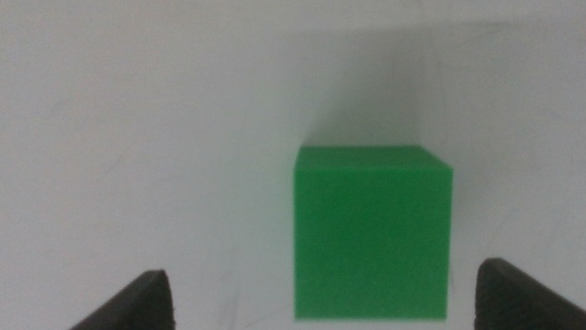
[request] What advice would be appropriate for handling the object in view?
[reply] It should be held evenly by two opposite flat sides with moderate force.
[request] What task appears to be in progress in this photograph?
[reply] The gripper appears to be positioned to pick up the green cube.
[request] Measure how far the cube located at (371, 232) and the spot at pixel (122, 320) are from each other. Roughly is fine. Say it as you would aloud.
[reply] three inches
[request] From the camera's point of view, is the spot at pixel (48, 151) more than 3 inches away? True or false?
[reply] true
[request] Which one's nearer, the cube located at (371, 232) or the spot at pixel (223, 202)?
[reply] the cube located at (371, 232)
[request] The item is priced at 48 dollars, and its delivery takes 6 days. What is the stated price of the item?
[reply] The stated price of the item is 48 dollars.
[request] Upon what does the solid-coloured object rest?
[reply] It rests on a plain, pale surface.
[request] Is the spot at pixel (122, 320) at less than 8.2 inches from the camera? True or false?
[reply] true
